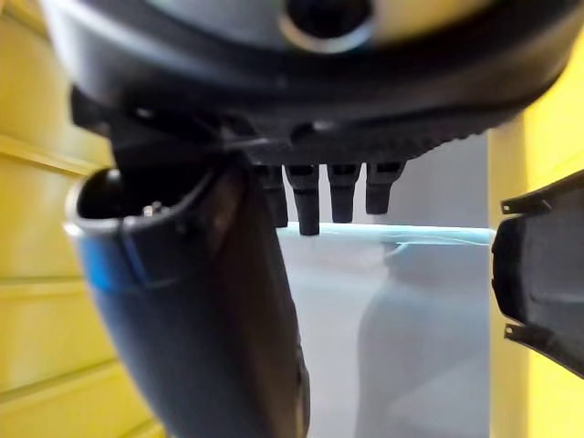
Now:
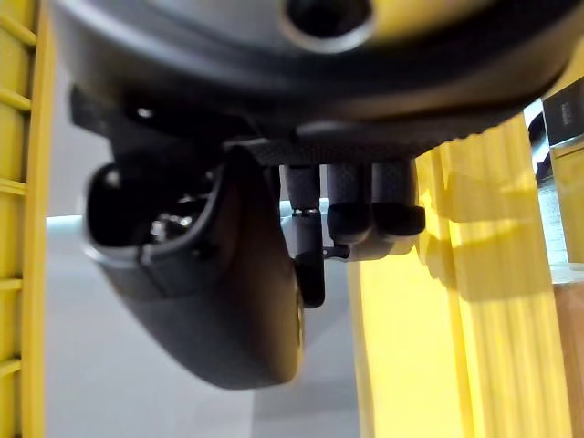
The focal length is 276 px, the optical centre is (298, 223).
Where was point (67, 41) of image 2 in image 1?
on the gripper
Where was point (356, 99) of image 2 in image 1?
on the gripper
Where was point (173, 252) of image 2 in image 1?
on the gripper
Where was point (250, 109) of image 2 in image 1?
on the gripper
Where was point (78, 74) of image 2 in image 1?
on the gripper
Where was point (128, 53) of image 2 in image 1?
on the gripper
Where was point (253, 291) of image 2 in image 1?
on the gripper
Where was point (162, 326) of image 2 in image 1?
on the gripper
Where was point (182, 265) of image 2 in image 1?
on the gripper
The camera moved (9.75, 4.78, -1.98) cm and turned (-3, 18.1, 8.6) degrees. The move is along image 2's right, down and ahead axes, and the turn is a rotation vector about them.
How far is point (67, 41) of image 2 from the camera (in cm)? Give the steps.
Same point in image 1: it moves with the camera, so can't triangulate
Depth ≈ 4.6 cm
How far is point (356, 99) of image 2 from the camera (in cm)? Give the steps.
Same point in image 1: it moves with the camera, so can't triangulate
Depth ≈ 4.8 cm
